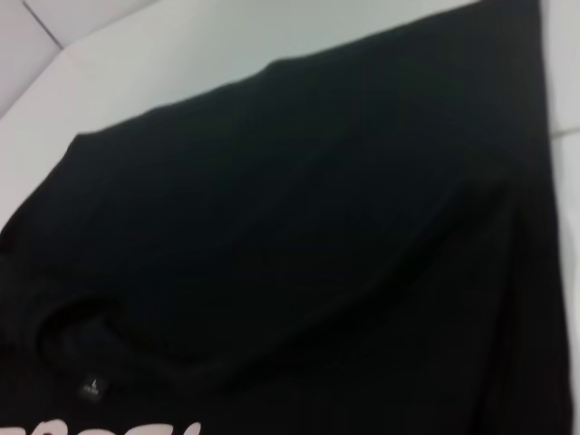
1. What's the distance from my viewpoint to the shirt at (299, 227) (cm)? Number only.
37.6
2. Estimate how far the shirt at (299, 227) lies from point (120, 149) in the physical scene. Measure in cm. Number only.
32.7
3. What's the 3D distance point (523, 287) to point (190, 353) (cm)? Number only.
19.3
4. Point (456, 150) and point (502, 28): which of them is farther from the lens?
point (502, 28)
